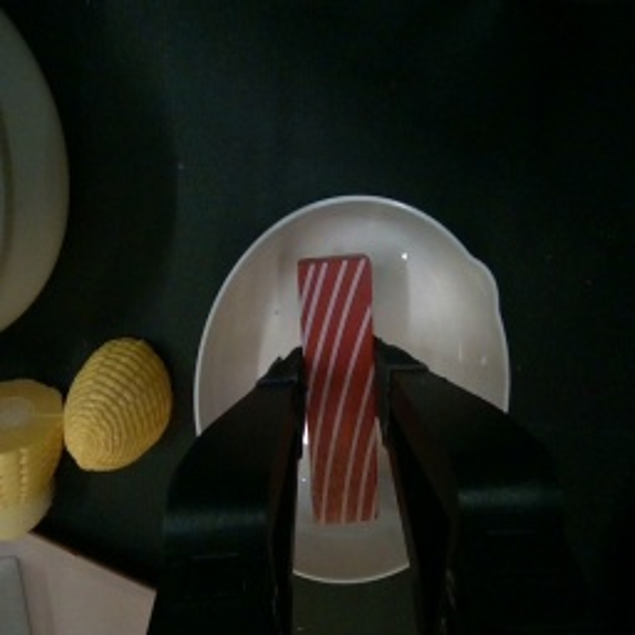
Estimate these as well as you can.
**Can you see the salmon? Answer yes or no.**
yes

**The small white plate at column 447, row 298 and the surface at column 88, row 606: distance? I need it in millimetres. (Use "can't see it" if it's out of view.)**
213 mm

